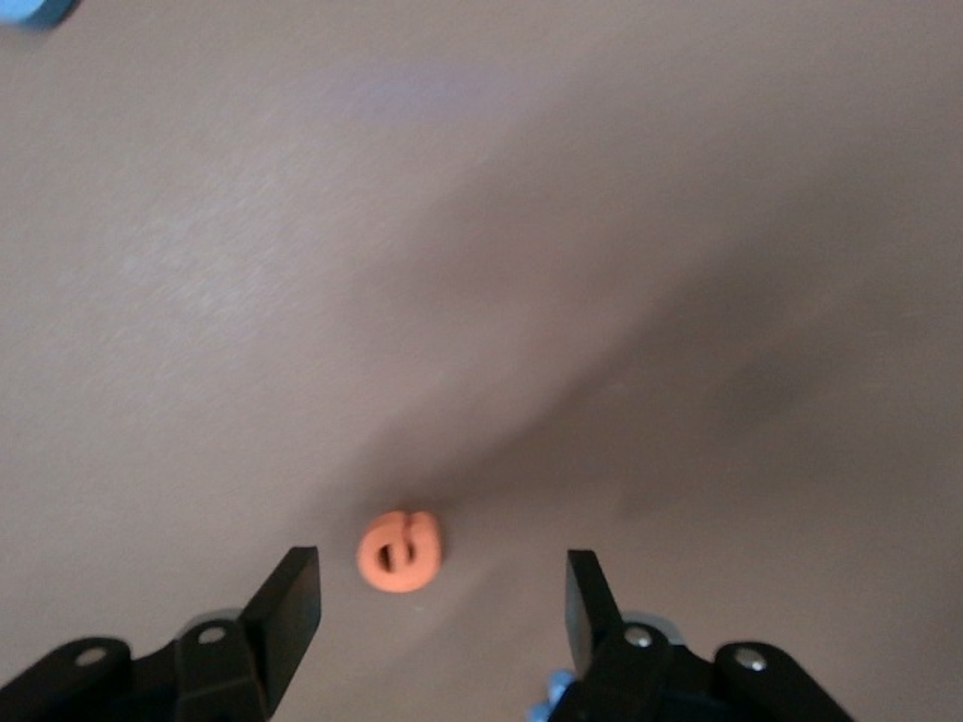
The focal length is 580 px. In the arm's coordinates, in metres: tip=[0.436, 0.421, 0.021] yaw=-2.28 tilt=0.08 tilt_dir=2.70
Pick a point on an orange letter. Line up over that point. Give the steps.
Orange letter: pixel (399, 551)
Where the gripper would land: (449, 526)
Offset right in the picture ≈ -0.015 m
Offset up in the picture ≈ -0.004 m
Picture right, in the arm's axes = (cos(yaw), sin(yaw)) = (cos(-2.28), sin(-2.28)) = (-0.651, -0.759)
Picture up, in the arm's axes = (-sin(yaw), cos(yaw)) = (0.759, -0.651)
Move = offset right * picture right + offset up * picture up = -0.015 * (-0.651, -0.759) + (-0.004) * (0.759, -0.651) = (0.007, 0.014) m
Goal = tip + move = (0.436, 0.421) + (0.007, 0.014) = (0.443, 0.435) m
Distance to move = sqrt(0.007^2 + 0.014^2) = 0.016 m
Lined up before moving (within 0.02 m)? 0.016 < 0.02, so yes
